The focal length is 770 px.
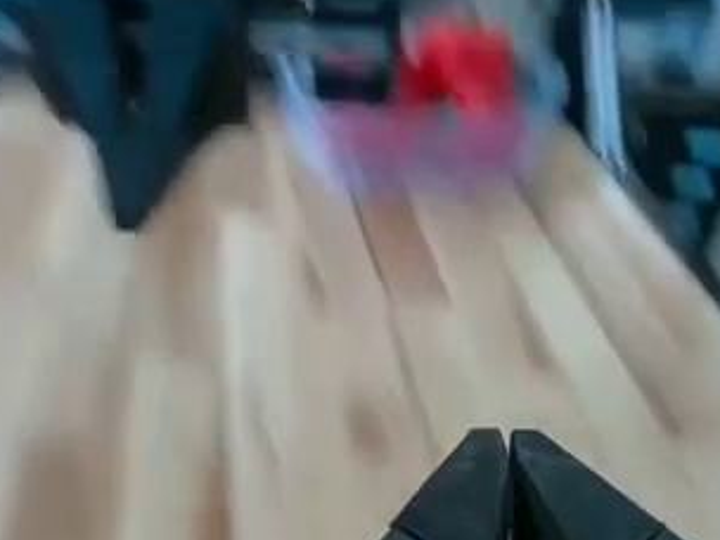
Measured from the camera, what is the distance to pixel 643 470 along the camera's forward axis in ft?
1.165

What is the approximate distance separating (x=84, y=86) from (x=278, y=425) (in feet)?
0.563

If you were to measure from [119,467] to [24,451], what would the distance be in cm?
4.0

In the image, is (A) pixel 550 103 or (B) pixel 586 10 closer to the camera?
(A) pixel 550 103

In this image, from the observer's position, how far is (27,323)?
40.3cm

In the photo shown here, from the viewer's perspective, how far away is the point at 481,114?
0.558 m

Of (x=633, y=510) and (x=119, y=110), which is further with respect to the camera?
(x=119, y=110)

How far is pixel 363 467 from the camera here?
34.3cm

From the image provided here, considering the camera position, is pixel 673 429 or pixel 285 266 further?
pixel 285 266

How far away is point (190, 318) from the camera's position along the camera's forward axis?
0.419 m

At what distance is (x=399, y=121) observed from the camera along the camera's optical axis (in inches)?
21.22

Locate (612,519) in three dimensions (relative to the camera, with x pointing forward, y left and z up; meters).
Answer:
(0.072, -0.025, -0.025)

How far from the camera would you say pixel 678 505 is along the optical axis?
338 millimetres

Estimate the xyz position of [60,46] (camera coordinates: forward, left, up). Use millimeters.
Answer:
(262, 94, 70)

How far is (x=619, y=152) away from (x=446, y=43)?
18.1 cm

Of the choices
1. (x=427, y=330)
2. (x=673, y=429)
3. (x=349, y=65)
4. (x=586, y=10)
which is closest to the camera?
(x=349, y=65)

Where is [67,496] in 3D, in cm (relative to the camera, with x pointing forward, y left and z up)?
(31.7, 11.8, -9.2)

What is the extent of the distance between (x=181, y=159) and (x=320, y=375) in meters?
0.154

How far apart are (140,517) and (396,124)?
325 millimetres

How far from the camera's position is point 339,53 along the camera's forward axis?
0.299 metres

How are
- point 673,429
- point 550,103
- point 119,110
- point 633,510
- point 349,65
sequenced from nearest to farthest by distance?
point 633,510, point 119,110, point 349,65, point 673,429, point 550,103

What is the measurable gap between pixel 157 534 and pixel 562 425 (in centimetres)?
19.7

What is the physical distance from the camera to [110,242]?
46.8cm
